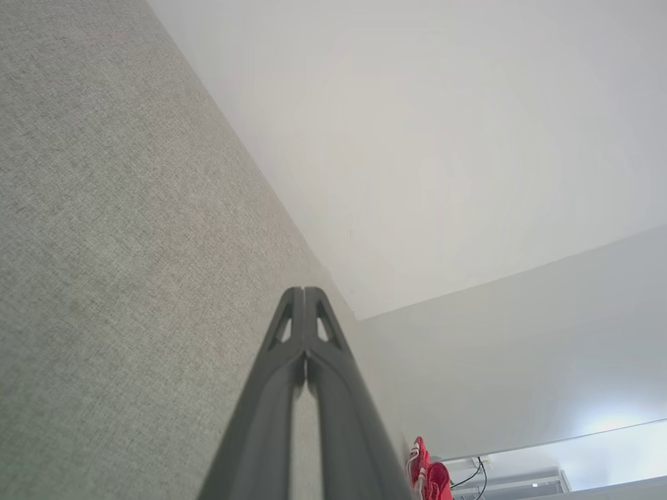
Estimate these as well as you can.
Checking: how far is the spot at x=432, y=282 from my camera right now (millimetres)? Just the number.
776
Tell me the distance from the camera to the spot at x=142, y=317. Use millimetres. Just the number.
174
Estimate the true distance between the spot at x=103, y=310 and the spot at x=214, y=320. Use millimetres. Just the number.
76
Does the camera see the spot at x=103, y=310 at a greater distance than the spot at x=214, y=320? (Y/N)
N.
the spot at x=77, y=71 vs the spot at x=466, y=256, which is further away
spot at x=466, y=256
